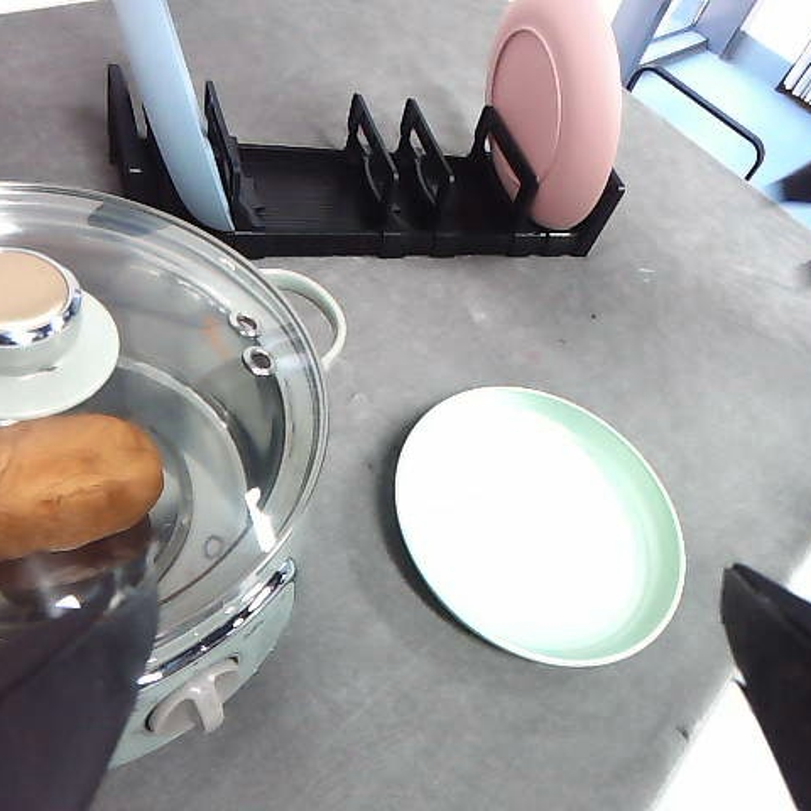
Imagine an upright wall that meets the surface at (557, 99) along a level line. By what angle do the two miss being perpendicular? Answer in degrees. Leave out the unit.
81
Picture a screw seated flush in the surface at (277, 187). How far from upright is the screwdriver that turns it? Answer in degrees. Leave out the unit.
0
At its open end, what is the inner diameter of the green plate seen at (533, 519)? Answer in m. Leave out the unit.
0.20
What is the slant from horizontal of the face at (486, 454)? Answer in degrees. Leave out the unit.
2
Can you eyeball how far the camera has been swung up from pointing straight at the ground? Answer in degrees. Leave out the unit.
41
